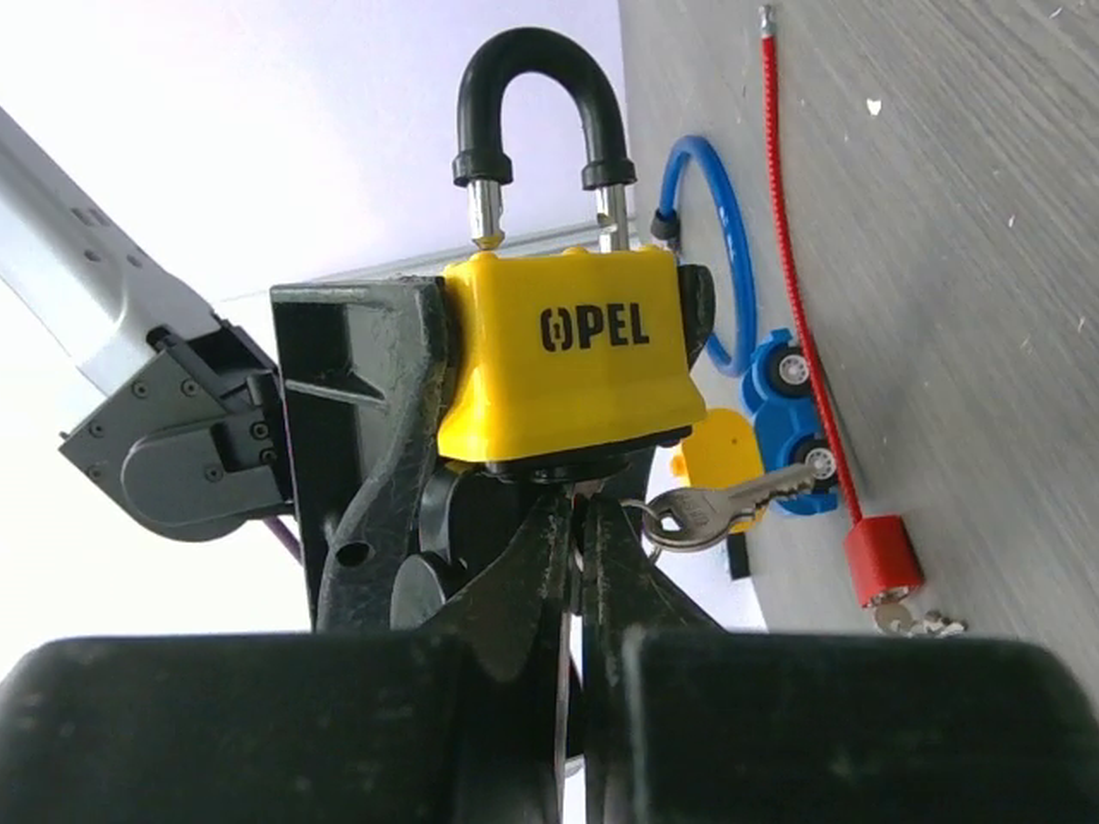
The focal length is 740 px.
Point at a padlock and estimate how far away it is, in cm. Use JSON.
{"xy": [577, 393], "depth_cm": 12.6}
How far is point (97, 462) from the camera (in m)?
0.258
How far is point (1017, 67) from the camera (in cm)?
17.7
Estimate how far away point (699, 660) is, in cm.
3.3
